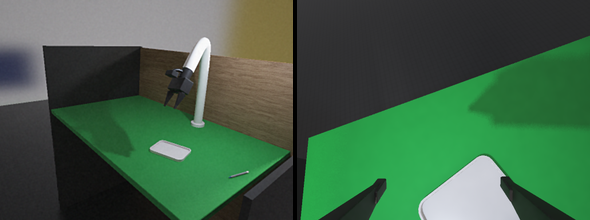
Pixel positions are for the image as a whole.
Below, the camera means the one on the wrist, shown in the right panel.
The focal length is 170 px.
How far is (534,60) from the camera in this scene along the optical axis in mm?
450

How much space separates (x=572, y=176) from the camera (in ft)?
1.05

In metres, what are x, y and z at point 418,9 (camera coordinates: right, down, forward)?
(-0.340, -1.347, 2.227)

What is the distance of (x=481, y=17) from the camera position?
1.94 m

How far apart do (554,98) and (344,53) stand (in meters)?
2.36

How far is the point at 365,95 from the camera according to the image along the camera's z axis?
5.645 ft

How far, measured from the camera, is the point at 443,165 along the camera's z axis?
0.37 m

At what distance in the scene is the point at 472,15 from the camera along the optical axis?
6.487 feet

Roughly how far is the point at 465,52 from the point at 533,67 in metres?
1.39

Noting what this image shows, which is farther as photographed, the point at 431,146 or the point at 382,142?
the point at 382,142

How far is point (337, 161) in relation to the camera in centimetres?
42.0

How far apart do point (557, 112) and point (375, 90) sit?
1.67 m

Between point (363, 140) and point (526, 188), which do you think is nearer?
point (526, 188)

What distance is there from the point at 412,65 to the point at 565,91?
1.59 m

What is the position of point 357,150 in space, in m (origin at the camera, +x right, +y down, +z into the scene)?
(-0.217, 0.102, 0.423)

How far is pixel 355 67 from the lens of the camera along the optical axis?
193.7 centimetres

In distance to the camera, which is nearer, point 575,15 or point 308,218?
point 308,218
